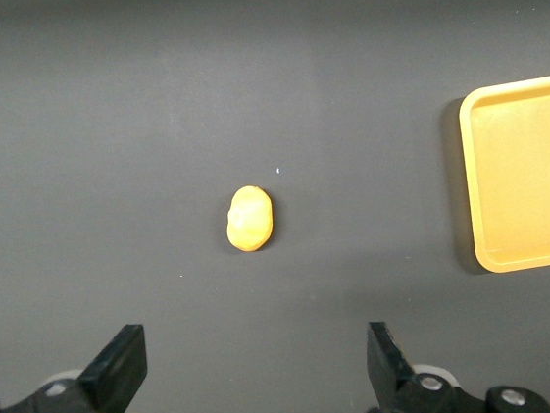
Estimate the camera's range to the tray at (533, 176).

about 54.3 centimetres

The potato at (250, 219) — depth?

about 51.4 centimetres

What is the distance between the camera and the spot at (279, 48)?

about 54.3 centimetres

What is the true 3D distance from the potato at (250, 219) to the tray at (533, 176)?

about 41.6 centimetres

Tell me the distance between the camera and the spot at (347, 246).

about 56.9 centimetres

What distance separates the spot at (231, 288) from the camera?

about 58.3 centimetres

